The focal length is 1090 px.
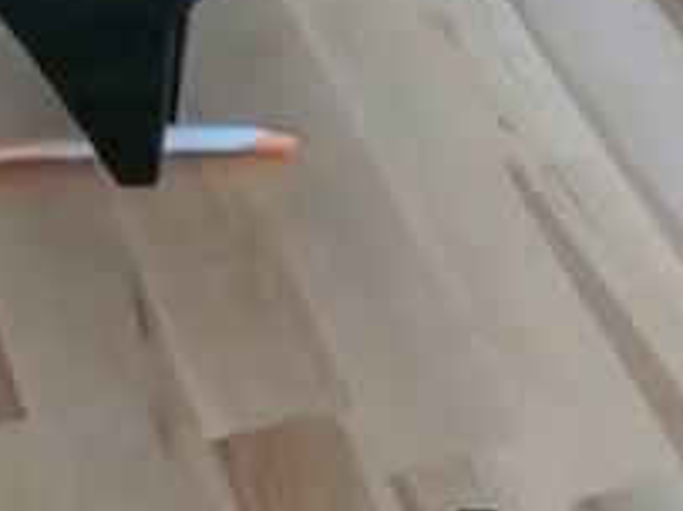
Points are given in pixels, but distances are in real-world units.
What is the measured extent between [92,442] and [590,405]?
0.15 m

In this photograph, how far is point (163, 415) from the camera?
0.28 meters

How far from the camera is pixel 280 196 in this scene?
1.106 feet

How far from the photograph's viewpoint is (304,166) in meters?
0.35

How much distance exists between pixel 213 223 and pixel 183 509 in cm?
9.2

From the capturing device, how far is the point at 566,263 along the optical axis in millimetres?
358

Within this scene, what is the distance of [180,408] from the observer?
0.928 feet

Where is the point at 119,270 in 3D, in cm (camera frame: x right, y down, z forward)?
(-6.3, 0.4, 30.2)

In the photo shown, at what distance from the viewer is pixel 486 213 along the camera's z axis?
360mm

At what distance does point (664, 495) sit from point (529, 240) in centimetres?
8.9

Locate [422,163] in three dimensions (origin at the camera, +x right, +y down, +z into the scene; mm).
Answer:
(24, -29, 365)

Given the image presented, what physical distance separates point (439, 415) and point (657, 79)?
18.3cm

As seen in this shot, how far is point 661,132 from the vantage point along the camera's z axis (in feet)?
1.35

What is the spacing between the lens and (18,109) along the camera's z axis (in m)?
0.33

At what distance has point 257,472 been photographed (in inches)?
10.99

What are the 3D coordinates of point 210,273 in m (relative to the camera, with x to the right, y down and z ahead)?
(-0.038, 0.006, 0.312)
